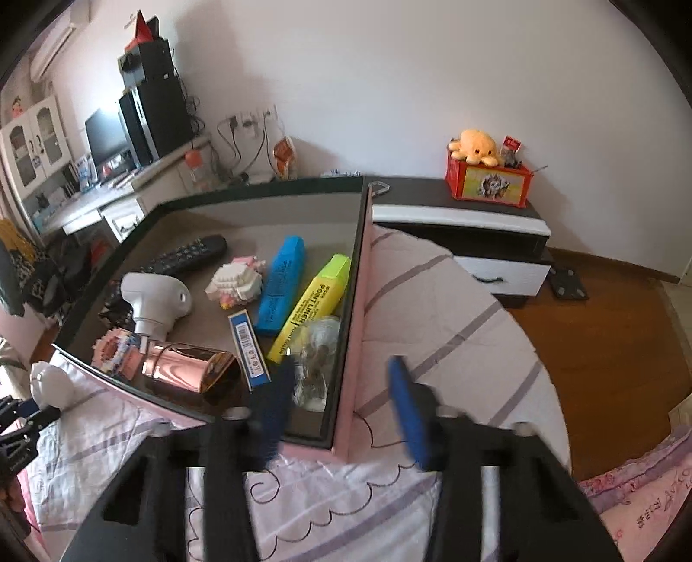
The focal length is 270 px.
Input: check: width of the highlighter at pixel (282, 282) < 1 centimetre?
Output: no
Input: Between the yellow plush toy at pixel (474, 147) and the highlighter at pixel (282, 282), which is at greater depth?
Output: the yellow plush toy
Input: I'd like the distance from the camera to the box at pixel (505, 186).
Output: about 80.4 centimetres
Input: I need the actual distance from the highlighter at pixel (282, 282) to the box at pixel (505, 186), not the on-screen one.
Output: about 98.2 centimetres
